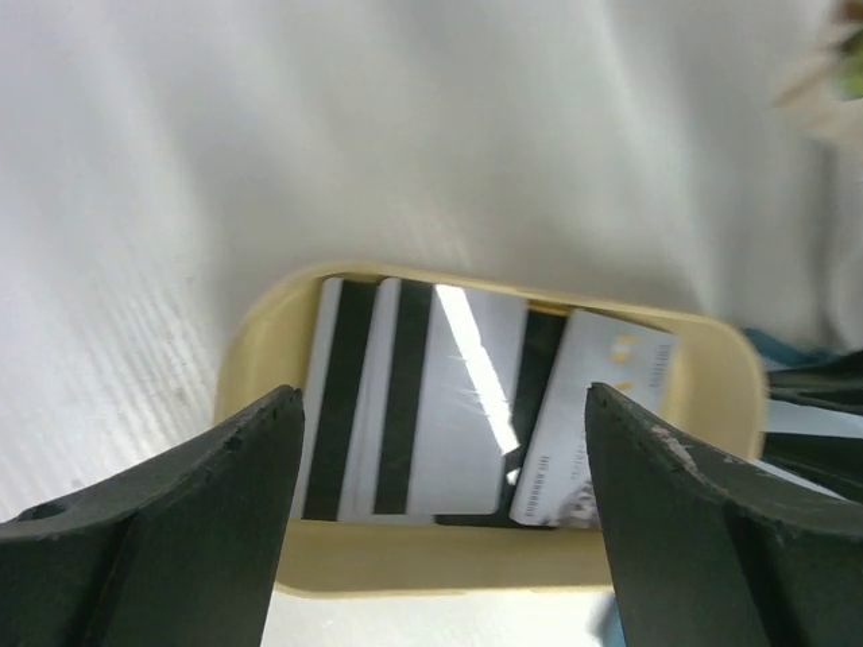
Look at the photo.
(1) Is the tan tray located at 351,560 situated within 20 centimeters of the tips of the gripper's fingers, straight-line?
Solution: yes
(2) If the gripper were moved to the right, would it end up farther from the pale VIP card located at 618,353?
Solution: no
(3) Suppose the gripper extends 2 centimeters forward. Do the fingertips end up short of the point level with the pale VIP card located at 618,353?
Solution: yes
(4) In the image, does the pale VIP card located at 618,353 appear up or down from the tan tray located at 351,560?
Solution: up
